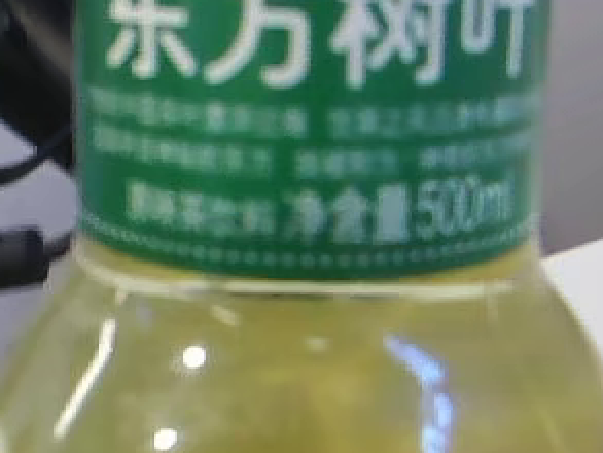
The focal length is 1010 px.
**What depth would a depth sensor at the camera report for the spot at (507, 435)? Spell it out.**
seventy-eight millimetres

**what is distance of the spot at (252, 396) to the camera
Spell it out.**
seventy-three millimetres

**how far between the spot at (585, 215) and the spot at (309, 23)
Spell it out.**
one thousand two hundred seventy-nine millimetres

